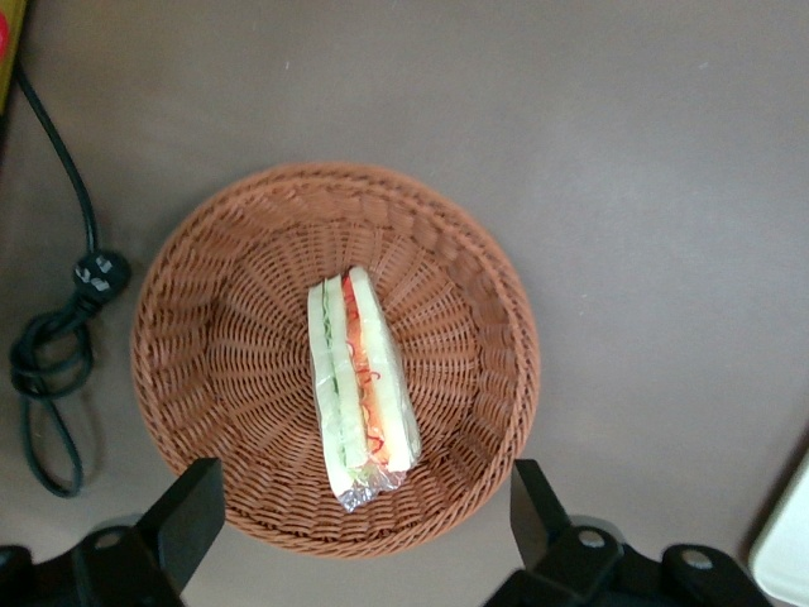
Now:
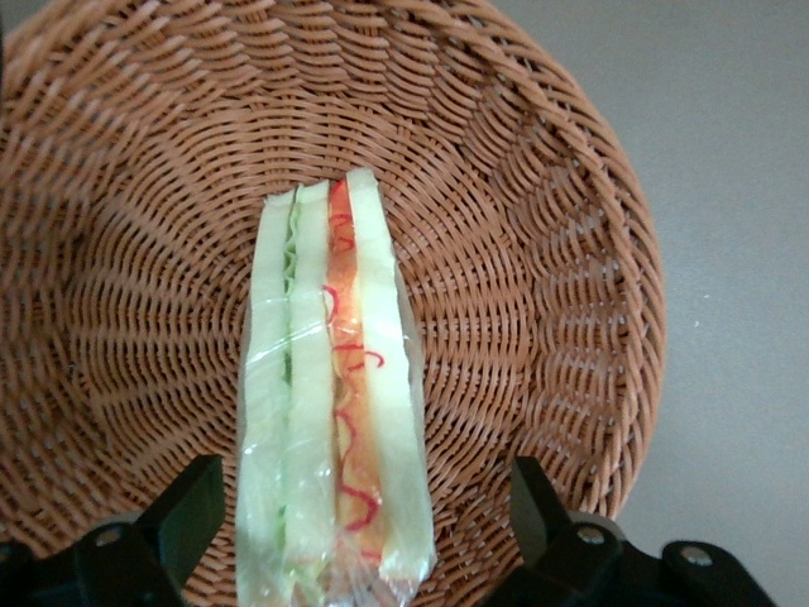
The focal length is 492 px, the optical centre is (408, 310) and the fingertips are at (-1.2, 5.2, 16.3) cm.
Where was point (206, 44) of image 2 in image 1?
[262, 215]
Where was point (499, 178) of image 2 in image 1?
[438, 254]
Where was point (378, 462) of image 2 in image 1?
[381, 422]
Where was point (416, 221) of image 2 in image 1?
[394, 286]
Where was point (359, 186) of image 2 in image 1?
[357, 279]
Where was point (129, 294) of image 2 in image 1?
[241, 351]
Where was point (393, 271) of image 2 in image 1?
[380, 327]
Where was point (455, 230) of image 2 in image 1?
[417, 286]
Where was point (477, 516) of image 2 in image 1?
[459, 447]
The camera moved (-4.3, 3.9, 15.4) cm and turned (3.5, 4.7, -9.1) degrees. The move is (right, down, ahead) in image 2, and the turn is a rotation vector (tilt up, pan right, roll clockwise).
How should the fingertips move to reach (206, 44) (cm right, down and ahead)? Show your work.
Same point in image 1: (262, 215)
Lens distortion: small
Corrected for the turn = (262, 215) rotated by (-3.5, -4.7, 9.1) degrees = (234, 218)
Parallax in y = 218 - 44 = 174 px
Pixels from centre = 218 - 310 = -92 px
Depth = (focal length × move down - pixels from centre × move ahead) / parallax = (492 × 3.9 - (-92) × 15.4) / 174 = (1918.8 - (-1416.8)) / 174 = 3335.6 / 174 = 19.2 cm
Right of the camera = (x - centre x) × depth / focal length = (206 - 408) × 19.2 / 492 = -7.9 cm
Down from the camera = (y - centre y) × depth / focal length = (44 - 310) × 19.2 / 492 = -10.4 cm
Offset = (right, down, depth) - fingertips = (-7.9, -10.4, 19.2) - (-1.2, 5.2, 16.3) = (-6.7, -15.6, 2.9) cm
Is that point where the fingertips would close? no
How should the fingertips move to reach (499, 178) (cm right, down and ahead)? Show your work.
Same point in image 1: (438, 254)
Lens distortion: small
Corrected for the turn = (438, 254) rotated by (-3.5, -4.7, 9.1) degrees = (404, 286)
Parallax in y = 286 - 178 = 108 px
Pixels from centre = 286 - 310 = -24 px
Depth = (focal length × move down - pixels from centre × move ahead) / parallax = (492 × 3.9 - (-24) × 15.4) / 108 = (1918.8 - (-369.6)) / 108 = 2288.4 / 108 = 21.2 cm
Right of the camera = (x - centre x) × depth / focal length = (499 - 408) × 21.2 / 492 = 3.9 cm
Down from the camera = (y - centre y) × depth / focal length = (178 - 310) × 21.2 / 492 = -5.7 cm
Offset = (right, down, depth) - fingertips = (3.9, -5.7, 21.2) - (-1.2, 5.2, 16.3) = (5.1, -10.9, 4.9) cm
Is that point where the fingertips would close? no
